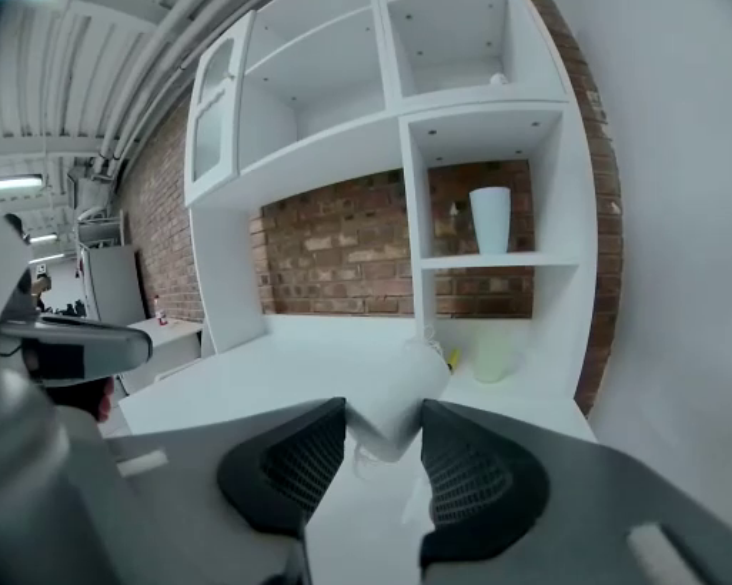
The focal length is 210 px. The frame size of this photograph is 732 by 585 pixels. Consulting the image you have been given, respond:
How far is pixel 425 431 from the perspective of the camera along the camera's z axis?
0.09m

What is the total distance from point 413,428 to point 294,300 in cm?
86.2

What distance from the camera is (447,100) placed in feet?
0.87

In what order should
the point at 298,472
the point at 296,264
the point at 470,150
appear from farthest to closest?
the point at 296,264, the point at 470,150, the point at 298,472

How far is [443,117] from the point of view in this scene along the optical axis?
0.28 metres

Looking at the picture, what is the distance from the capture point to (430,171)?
58.6 cm

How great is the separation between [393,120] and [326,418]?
1.413 ft

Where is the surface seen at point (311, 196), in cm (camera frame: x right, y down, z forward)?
(-20.4, -35.6, 76.3)

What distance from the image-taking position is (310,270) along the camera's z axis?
2.725ft

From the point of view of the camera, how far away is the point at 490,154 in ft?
1.32

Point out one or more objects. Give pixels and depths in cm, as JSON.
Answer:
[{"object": "white cup", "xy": [490, 220], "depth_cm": 35.5}]

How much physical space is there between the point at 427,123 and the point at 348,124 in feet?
0.46

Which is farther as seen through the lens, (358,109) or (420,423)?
(358,109)

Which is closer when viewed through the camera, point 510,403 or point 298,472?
point 298,472

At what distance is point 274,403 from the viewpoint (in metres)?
0.41

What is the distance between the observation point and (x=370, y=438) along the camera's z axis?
0.309 feet

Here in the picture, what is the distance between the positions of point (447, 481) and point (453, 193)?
66.6cm

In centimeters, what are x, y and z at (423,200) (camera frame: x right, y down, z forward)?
(10.6, -17.6, 38.5)
